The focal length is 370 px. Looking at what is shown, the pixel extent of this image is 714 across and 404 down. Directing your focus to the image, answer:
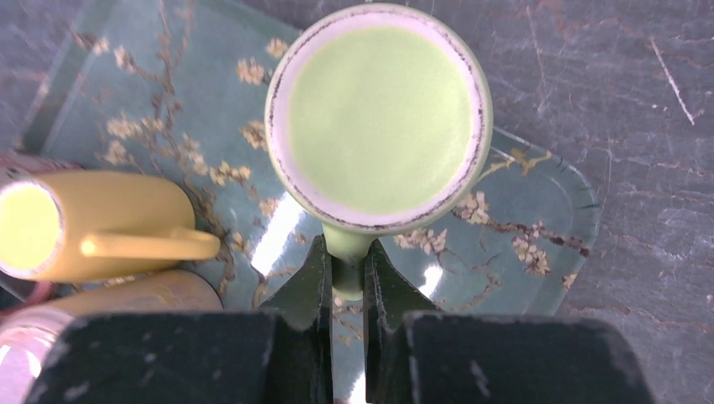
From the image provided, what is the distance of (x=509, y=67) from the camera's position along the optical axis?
27.4 cm

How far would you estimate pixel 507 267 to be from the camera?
0.264 m

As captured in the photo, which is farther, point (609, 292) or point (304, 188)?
point (609, 292)

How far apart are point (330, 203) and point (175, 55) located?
28.9 cm

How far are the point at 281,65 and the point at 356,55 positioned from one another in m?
0.019

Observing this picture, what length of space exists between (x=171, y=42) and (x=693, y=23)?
1.320 ft

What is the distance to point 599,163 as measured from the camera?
0.262m

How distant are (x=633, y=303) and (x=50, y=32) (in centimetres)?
53.9

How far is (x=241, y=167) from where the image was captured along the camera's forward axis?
296 millimetres

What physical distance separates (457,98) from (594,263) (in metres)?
0.236

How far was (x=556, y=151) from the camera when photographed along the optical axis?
268mm

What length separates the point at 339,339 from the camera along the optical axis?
5.5 centimetres

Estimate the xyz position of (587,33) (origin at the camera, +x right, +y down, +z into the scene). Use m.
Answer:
(0.172, -0.126, 0.267)

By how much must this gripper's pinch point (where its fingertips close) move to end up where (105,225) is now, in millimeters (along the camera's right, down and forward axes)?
(-150, -3, 70)

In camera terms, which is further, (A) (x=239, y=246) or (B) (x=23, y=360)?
(A) (x=239, y=246)

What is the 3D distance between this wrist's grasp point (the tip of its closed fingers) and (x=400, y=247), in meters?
0.132

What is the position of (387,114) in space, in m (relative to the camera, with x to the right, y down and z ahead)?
(0.008, -0.023, 0.093)

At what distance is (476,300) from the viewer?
26.6 centimetres

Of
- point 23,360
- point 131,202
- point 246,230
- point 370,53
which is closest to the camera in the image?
point 370,53

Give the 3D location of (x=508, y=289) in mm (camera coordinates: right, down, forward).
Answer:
(111, 63, 264)

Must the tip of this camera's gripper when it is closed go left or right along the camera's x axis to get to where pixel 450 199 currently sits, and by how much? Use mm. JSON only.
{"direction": "right", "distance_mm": 26}

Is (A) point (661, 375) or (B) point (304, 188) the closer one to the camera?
(B) point (304, 188)

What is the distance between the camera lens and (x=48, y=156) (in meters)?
0.327

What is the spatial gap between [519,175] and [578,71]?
0.291 feet

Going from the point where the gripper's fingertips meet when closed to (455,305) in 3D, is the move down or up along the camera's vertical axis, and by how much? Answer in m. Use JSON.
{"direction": "down", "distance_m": 0.059}

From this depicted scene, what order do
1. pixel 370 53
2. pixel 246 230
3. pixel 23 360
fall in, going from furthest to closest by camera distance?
pixel 246 230
pixel 23 360
pixel 370 53

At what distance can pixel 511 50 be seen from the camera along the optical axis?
0.275 m
